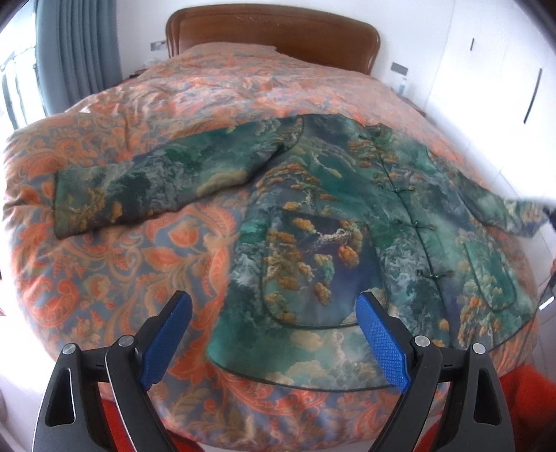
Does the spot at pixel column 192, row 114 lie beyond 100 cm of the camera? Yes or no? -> no
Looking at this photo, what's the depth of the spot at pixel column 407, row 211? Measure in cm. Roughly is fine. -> Estimated at 35 cm.
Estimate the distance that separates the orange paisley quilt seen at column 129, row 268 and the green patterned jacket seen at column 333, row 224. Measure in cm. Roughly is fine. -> Somewhere around 27 cm.
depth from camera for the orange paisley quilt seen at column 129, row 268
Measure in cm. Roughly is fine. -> It's roughly 23 cm from the lens.
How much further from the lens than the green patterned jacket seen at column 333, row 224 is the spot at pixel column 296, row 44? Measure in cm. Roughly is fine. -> Around 109 cm, I think.
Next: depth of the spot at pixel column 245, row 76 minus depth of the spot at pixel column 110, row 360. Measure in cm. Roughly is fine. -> About 82 cm further away.
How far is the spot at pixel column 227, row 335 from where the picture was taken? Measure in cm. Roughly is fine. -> That's 18 cm.
